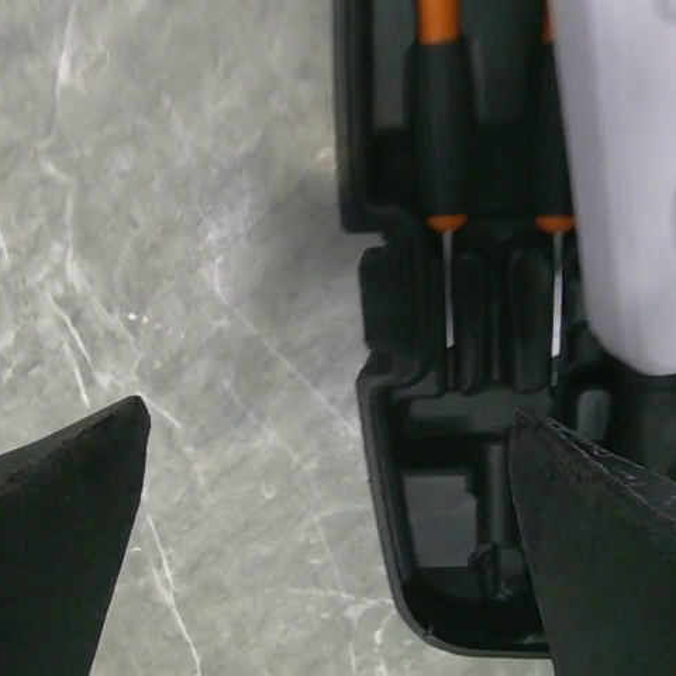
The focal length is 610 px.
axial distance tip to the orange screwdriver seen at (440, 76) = 6.3 centimetres.
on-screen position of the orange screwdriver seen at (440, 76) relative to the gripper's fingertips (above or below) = Above.
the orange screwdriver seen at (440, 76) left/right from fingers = 2.7 centimetres to the right.
